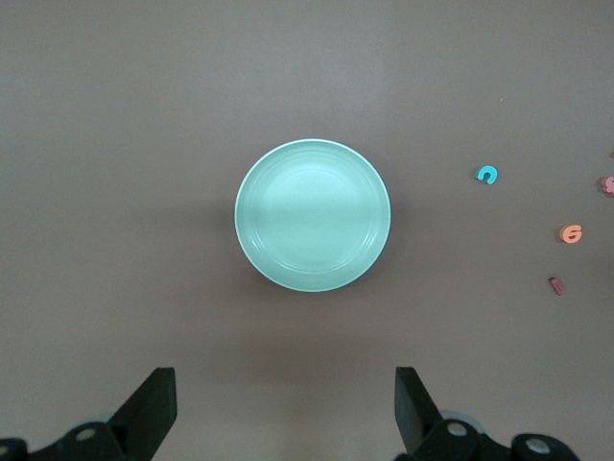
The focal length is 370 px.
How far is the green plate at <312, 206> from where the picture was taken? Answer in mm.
489 mm

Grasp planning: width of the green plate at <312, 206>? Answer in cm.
19.5 cm

